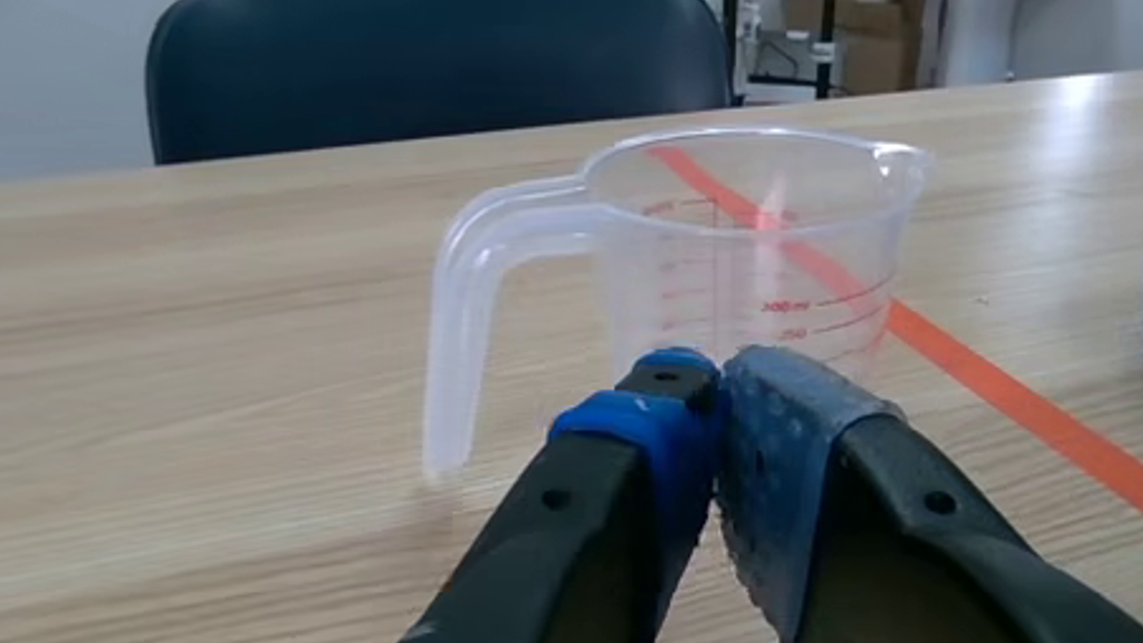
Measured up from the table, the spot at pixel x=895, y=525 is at 118 millimeters.
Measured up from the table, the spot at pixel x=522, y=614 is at 120 millimeters.
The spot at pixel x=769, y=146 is 86 millimeters above the table.
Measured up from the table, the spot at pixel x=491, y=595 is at 120 millimeters.
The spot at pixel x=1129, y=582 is 0 millimeters above the table.
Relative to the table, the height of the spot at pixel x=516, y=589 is 120 millimeters.
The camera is 173 millimeters above the table.
